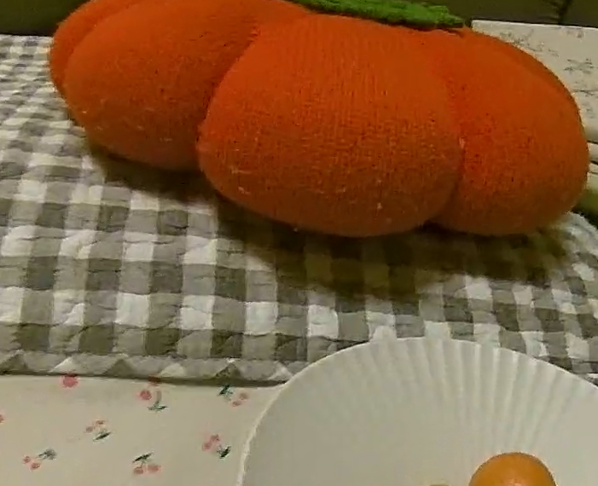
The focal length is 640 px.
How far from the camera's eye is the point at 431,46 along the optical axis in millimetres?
345

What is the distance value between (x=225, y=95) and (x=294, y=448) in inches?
6.37

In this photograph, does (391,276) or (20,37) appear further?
(20,37)

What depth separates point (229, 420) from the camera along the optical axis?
27.4 centimetres

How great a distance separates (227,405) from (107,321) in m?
0.068

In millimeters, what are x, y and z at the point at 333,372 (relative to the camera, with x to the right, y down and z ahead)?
(14, 54, 261)

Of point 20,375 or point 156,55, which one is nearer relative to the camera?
point 20,375

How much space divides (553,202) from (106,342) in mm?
250

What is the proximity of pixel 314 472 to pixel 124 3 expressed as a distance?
287 mm

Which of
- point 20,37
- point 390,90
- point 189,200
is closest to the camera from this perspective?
point 390,90

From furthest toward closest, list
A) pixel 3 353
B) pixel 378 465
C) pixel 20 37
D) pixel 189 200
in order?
pixel 20 37 → pixel 189 200 → pixel 3 353 → pixel 378 465

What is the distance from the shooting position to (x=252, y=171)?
28.9 cm

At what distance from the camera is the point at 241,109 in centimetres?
28.6

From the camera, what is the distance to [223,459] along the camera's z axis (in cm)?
25.3

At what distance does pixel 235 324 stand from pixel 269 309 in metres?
0.018

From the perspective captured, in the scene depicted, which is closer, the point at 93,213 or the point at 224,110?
the point at 224,110

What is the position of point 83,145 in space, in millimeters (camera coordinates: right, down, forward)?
(-129, -62, 364)

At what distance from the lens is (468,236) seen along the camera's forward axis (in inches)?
14.92

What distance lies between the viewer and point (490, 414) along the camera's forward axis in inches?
10.81

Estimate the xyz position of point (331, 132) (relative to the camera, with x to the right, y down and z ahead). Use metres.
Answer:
(0.014, -0.050, 0.287)

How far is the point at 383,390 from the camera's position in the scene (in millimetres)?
266

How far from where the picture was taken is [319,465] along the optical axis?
0.743ft

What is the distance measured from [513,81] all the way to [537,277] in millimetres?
119
